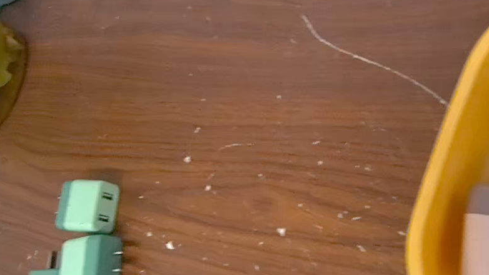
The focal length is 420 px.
object width the teal plug at pixel [88, 205] (centimeters): 5.3
